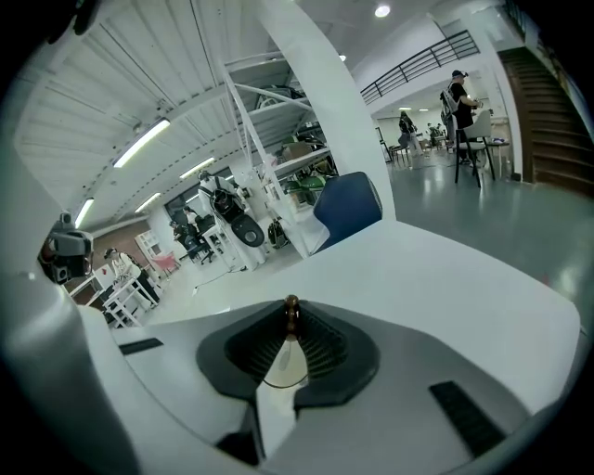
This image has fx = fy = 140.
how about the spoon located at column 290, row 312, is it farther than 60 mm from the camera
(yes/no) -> Yes.
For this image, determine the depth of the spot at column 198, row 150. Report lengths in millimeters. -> 3264 mm.
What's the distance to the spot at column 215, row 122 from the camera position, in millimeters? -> 2539 mm.
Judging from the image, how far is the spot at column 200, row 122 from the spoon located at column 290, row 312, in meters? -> 3.895 m.
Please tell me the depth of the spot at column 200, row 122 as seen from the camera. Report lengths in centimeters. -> 222.9 cm.
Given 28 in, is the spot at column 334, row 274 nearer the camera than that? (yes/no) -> Yes.
